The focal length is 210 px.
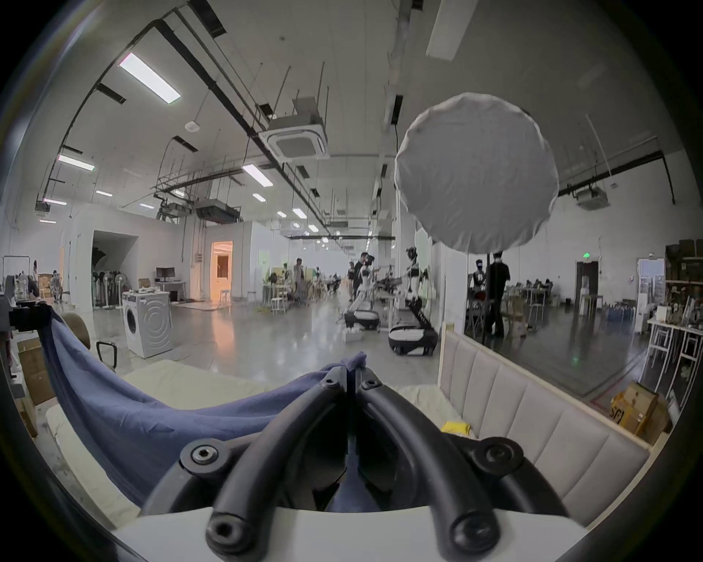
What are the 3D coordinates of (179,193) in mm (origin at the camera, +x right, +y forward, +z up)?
(-6406, 5505, 3254)

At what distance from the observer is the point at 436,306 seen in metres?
3.653

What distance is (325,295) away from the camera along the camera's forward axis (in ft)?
23.225

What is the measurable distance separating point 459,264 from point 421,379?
5.285 ft

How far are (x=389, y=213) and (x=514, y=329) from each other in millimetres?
5657

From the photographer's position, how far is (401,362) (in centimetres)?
254.7

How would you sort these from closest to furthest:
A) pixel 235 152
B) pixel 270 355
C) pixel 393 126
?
pixel 270 355 → pixel 393 126 → pixel 235 152

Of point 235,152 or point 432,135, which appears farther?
point 235,152

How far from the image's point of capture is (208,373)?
41.69 inches

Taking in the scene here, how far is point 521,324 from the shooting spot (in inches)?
128.25

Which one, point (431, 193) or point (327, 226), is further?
point (327, 226)

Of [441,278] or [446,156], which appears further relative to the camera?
[441,278]

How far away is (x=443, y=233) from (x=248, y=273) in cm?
680.5

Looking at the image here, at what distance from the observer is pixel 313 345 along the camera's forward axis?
3193 millimetres

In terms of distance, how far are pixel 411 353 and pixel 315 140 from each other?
3.565 meters

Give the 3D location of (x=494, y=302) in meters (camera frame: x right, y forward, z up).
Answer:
(2.641, 3.267, -0.392)

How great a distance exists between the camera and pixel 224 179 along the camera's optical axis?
20.067 feet

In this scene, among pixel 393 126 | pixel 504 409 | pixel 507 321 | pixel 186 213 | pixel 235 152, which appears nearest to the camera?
pixel 504 409

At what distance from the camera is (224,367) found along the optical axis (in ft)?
6.953

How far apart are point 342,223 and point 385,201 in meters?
1.785

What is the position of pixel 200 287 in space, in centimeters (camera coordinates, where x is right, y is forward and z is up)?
(-572.9, 655.6, -21.8)

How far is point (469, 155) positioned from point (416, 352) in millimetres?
2530

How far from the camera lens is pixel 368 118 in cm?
430.4
